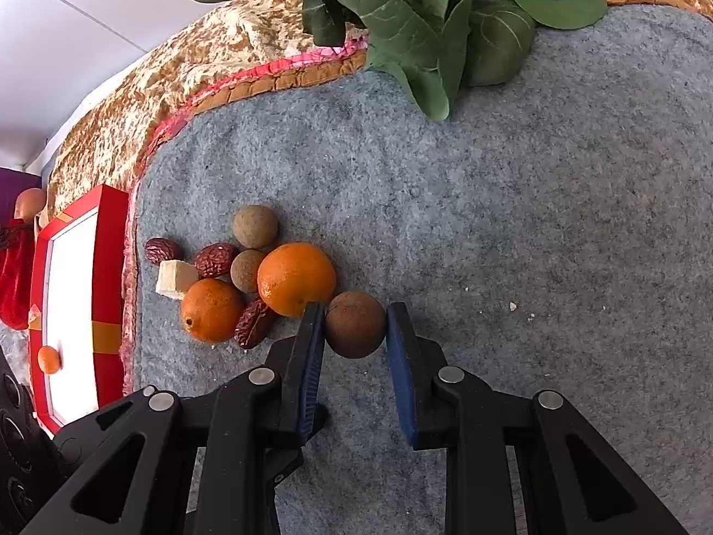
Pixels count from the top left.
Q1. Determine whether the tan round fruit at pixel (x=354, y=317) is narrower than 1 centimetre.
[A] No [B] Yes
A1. A

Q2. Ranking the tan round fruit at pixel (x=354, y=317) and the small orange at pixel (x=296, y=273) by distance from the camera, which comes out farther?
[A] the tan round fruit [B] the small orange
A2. B

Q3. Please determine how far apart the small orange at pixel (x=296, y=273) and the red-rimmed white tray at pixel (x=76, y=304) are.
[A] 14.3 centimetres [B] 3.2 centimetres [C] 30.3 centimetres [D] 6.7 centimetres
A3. C

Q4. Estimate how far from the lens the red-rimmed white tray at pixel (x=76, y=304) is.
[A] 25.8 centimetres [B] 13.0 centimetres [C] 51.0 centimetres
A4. A

